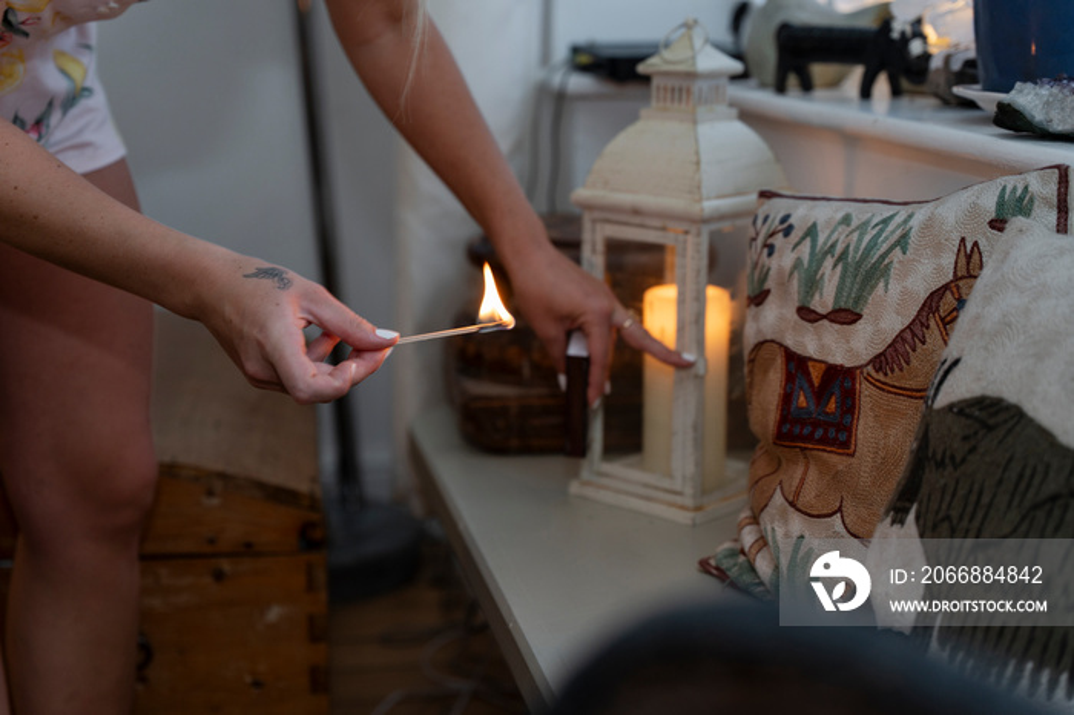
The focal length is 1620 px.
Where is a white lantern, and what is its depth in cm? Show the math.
Position in the image: (681, 306)
Opposite edges: (668, 517), (691, 20)
Apparent size = √((691 - 668)² + (517 - 20)²) = 498 px
Physical size ≈ 38.5 cm
Depth = focal length · physical size / apparent size = 1620 · 38.5 / 498 = 125.2 cm
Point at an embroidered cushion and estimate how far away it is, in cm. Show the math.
Position in the image: (855, 350)
Opposite edges: (735, 580), (978, 184)
Apparent size = √((978 - 735)² + (580 - 184)²) = 465 px
Physical size ≈ 30.2 cm
Depth = focal length · physical size / apparent size = 1620 · 30.2 / 465 = 105.2 cm
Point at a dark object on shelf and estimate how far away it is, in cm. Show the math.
Position in the image: (853, 51)
Opposite edges: (780, 52), (929, 56)
Apparent size = √((929 - 780)² + (56 - 52)²) = 149 px
Physical size ≈ 12.9 cm
Depth = focal length · physical size / apparent size = 1620 · 12.9 / 149 = 140.3 cm
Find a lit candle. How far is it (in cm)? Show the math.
Position in the image: (666, 382)
Opposite edges: (677, 289), (703, 490)
Apparent size = √((703 - 677)² + (490 - 289)²) = 203 px
Physical size ≈ 16.0 cm
Depth = focal length · physical size / apparent size = 1620 · 16.0 / 203 = 127.7 cm
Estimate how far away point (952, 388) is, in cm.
92.3
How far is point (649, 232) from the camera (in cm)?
124.8
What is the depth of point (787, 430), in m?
1.092
